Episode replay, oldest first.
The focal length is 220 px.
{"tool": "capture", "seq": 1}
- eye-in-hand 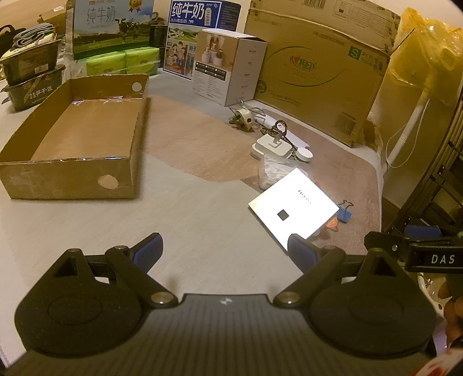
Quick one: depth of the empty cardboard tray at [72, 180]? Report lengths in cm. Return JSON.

{"value_cm": 21.2}

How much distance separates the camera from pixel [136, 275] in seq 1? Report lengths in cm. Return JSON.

{"value_cm": 7.1}

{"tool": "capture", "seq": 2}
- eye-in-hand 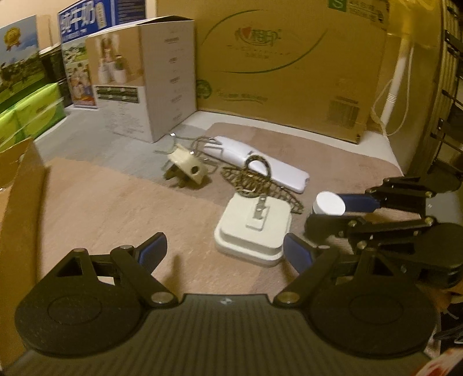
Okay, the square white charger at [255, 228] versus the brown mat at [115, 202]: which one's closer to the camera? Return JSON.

{"value": "square white charger"}

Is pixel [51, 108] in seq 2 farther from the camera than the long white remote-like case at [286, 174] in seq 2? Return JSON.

{"value": true}

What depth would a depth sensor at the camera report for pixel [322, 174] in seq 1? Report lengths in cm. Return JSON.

{"value_cm": 38.5}

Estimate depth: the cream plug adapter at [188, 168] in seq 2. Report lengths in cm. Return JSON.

{"value_cm": 22.4}

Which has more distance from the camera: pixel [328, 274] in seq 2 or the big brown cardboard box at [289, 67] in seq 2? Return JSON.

{"value": "big brown cardboard box at [289, 67] in seq 2"}

